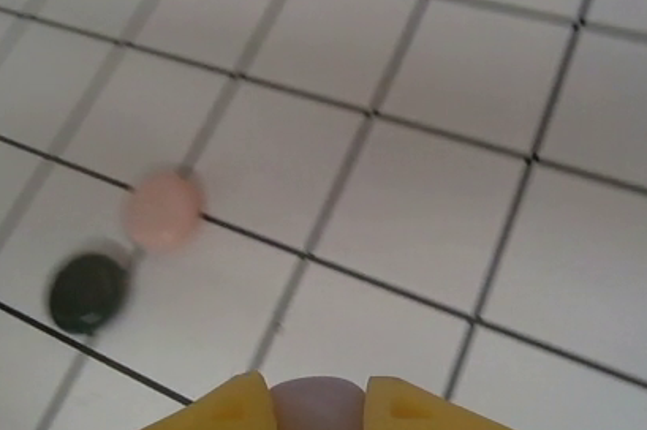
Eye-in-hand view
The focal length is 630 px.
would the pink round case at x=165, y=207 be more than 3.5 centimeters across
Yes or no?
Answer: Yes
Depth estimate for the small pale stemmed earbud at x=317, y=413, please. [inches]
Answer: 3.4 inches
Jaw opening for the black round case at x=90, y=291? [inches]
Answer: 2.0 inches
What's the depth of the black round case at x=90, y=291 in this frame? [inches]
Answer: 14.2 inches
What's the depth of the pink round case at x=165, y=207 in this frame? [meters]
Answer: 0.373 meters
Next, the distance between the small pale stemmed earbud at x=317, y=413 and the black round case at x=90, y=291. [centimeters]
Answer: 30.3 centimeters
